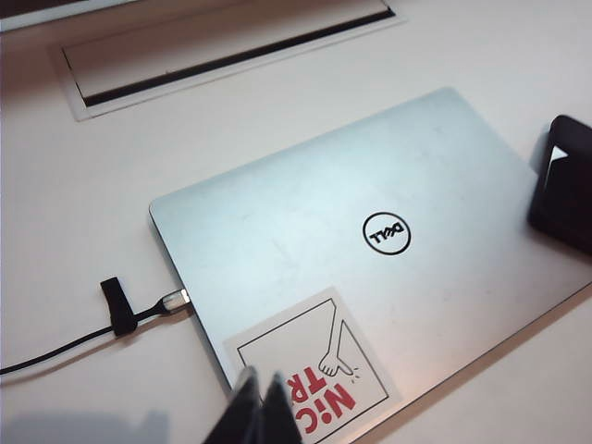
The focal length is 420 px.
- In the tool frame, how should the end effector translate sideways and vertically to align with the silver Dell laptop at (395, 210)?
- Right by 3.3 inches, then down by 3.3 inches
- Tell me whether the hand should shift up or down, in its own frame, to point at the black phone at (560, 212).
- Down
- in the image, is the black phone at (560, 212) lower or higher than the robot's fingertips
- Higher
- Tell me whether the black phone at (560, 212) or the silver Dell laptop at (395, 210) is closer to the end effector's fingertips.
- The silver Dell laptop
